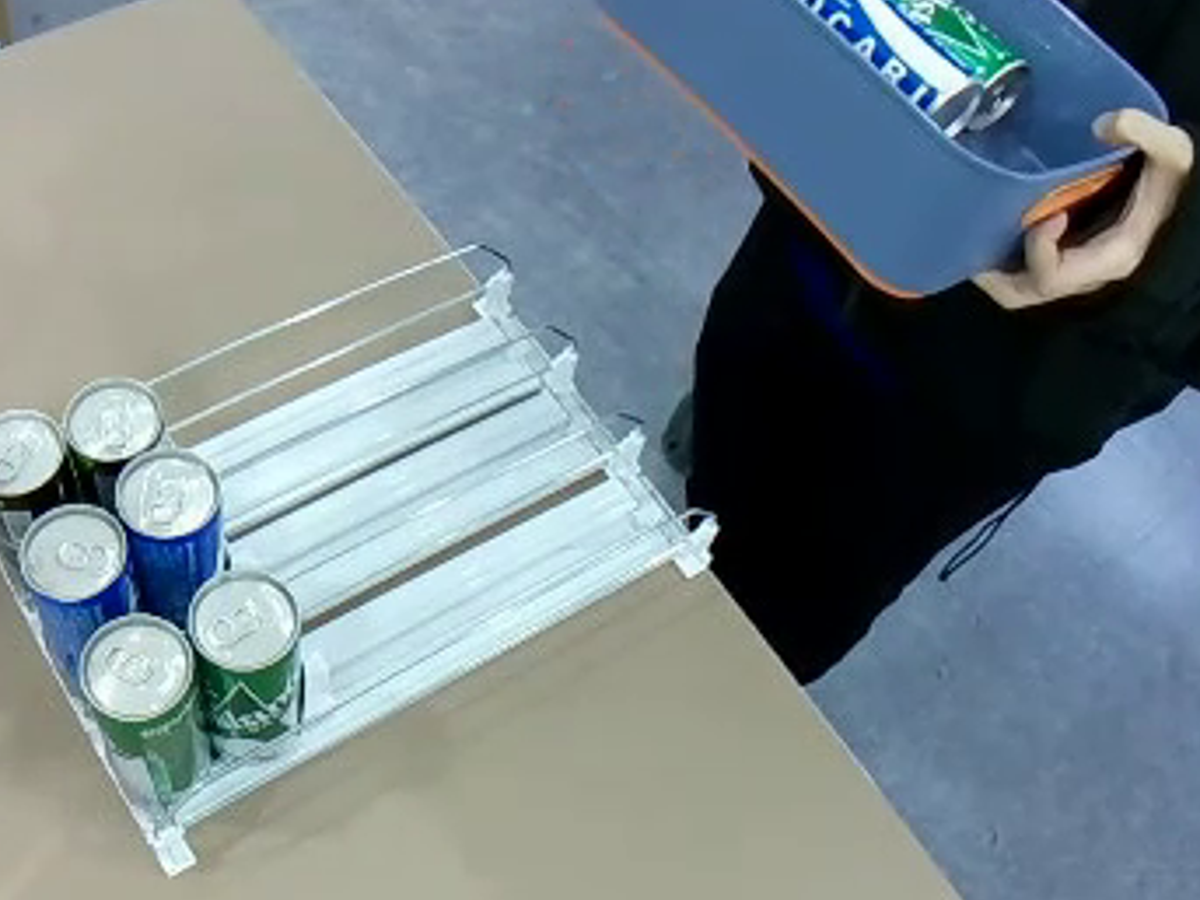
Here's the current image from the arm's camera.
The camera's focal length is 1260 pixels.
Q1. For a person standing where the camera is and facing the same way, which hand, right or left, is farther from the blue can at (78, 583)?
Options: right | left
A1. right

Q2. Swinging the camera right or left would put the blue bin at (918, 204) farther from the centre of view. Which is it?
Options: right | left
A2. left

